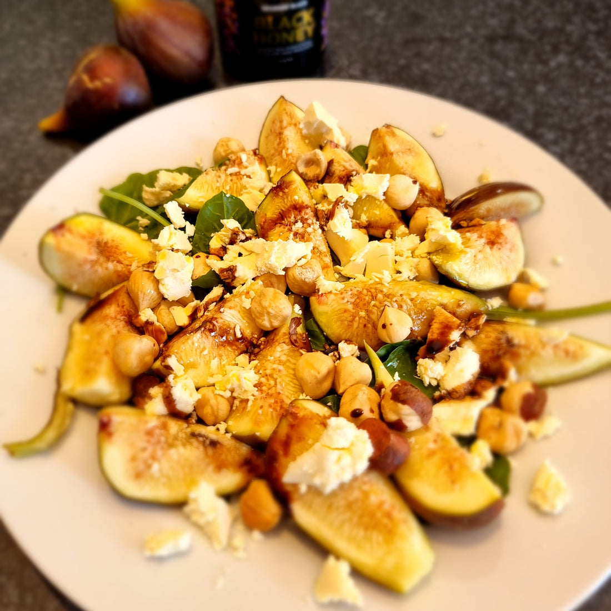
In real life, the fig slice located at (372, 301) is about 60 mm long.
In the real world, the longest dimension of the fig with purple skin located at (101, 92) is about 53 mm.
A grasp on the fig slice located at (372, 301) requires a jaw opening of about 22 mm.
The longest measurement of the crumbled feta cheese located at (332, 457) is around 28 mm.
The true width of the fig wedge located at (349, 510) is 28 mm.
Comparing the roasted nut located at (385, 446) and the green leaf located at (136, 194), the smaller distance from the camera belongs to the roasted nut.
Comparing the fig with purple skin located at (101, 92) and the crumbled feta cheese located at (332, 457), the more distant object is the fig with purple skin.
